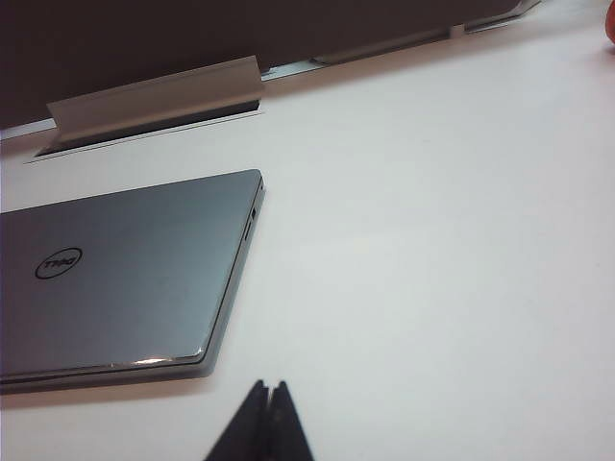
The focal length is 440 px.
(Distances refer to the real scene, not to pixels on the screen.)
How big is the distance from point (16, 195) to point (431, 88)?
55.9 cm

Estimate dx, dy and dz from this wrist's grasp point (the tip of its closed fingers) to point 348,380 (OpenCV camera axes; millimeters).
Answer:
(28, 46, 145)

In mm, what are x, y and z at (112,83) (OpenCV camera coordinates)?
(-337, -246, 741)

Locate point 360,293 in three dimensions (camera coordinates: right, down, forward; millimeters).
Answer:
(32, 43, 293)

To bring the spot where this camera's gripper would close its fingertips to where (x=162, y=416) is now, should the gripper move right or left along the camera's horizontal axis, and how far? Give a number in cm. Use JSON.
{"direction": "left", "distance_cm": 7.6}

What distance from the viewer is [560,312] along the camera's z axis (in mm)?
247

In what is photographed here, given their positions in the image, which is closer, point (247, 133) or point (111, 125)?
point (247, 133)

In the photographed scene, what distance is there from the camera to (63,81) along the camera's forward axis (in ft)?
2.43

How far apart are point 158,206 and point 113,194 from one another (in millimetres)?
76

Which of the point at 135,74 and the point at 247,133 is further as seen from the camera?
the point at 135,74

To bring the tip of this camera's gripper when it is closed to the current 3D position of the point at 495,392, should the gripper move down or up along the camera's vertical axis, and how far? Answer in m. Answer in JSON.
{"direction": "down", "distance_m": 0.044}

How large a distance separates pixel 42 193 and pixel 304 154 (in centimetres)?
34.8

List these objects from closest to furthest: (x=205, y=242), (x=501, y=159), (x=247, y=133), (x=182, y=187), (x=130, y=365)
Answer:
(x=130, y=365) < (x=205, y=242) < (x=501, y=159) < (x=182, y=187) < (x=247, y=133)

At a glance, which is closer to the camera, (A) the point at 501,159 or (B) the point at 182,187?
(A) the point at 501,159

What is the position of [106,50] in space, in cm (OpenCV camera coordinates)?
(-33.3, -28.8, 70.7)

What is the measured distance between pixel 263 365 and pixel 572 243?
214mm

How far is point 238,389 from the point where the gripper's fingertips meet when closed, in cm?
17.0

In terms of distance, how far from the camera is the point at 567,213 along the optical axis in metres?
0.31

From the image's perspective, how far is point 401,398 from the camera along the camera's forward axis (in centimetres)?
22.6

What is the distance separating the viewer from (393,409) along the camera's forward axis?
22.2 cm

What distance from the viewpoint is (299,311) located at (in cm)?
29.2

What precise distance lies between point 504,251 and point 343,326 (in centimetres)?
12.1

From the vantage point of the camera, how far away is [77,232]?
410 mm

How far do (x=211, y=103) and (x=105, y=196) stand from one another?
0.31 meters

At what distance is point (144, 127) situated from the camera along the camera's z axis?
69.7 cm

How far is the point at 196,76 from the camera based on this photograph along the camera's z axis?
27.66 inches

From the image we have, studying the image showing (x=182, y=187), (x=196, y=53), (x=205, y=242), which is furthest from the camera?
(x=196, y=53)
